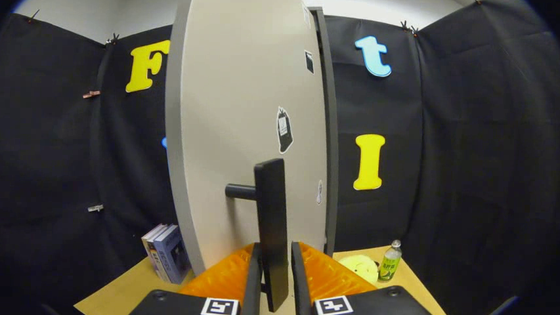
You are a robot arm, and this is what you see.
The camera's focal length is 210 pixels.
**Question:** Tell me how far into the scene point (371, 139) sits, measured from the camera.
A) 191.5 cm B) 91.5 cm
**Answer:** B) 91.5 cm

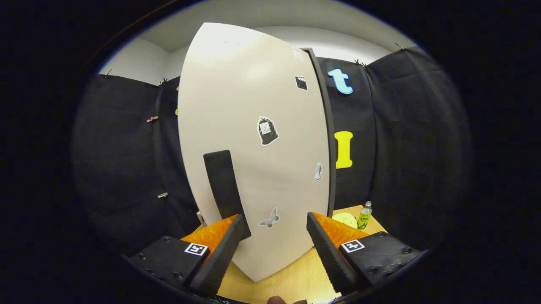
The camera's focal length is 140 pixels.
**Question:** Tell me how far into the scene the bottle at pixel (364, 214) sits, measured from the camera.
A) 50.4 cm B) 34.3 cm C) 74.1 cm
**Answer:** A) 50.4 cm

